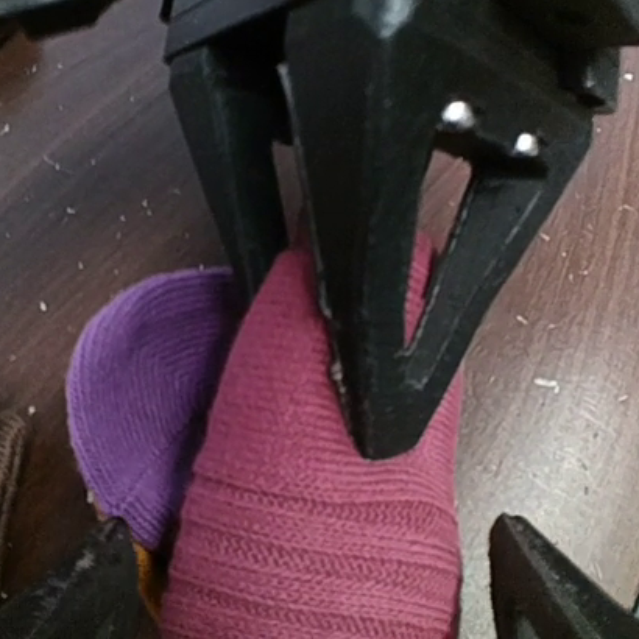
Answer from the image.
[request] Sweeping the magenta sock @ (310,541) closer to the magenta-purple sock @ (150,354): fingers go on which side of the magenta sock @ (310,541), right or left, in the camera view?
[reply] Right.
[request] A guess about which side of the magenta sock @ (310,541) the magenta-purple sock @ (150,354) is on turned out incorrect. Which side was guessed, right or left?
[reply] Right.
